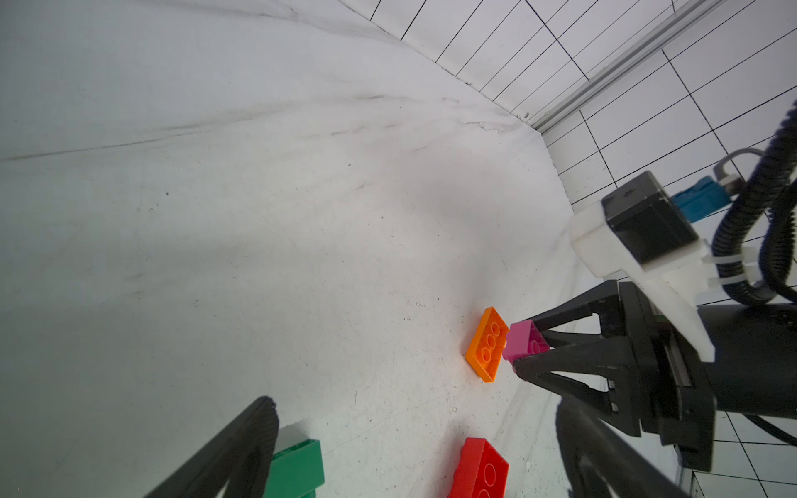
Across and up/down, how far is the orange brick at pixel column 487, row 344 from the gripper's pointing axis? Move the gripper 72 mm to the right and 109 mm down.
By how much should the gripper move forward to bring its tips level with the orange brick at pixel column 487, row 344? About 139 mm along the axis.
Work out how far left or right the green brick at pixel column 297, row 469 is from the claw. 57 mm to the left, approximately.
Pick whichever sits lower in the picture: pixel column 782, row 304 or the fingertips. The fingertips are lower in the picture.
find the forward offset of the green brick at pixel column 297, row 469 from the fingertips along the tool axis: 15 mm ahead.
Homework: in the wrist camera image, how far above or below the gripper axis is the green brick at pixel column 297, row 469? Moving 64 mm down aligns it.
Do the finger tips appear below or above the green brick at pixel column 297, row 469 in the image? In the image, the finger tips are above the green brick at pixel column 297, row 469.
